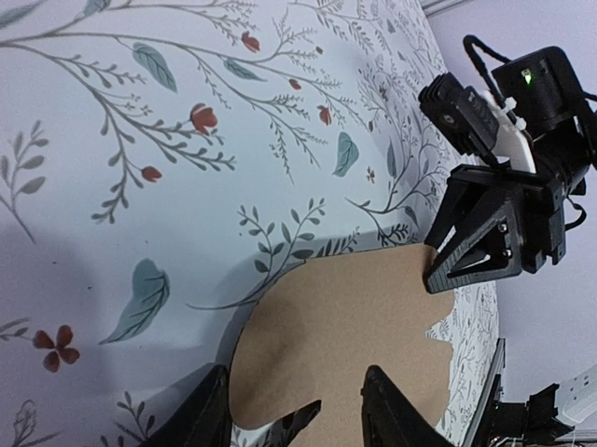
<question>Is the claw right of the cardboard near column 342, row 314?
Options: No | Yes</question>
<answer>No</answer>
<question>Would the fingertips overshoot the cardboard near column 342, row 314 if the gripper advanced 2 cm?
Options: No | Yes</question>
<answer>No</answer>
